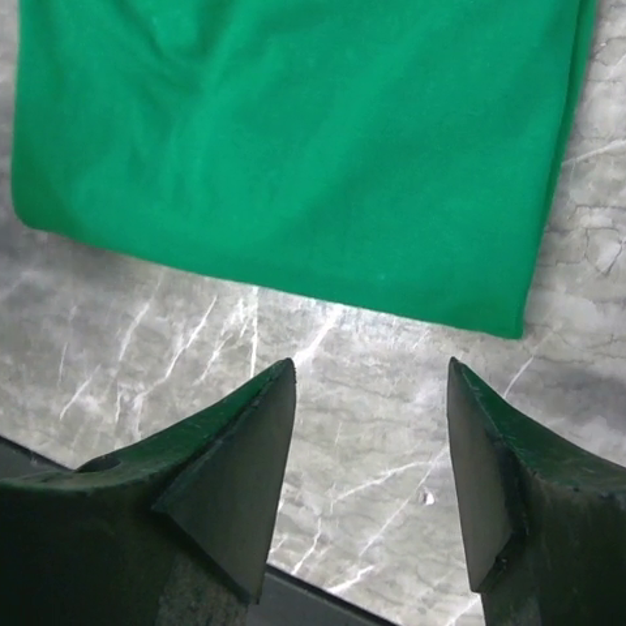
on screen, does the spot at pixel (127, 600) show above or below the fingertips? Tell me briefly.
In the picture, the spot at pixel (127, 600) is below the fingertips.
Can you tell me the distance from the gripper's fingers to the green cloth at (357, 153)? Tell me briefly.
Around 0.078 m, I'd say.
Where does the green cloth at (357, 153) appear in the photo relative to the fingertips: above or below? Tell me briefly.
In the photo, the green cloth at (357, 153) is above the fingertips.
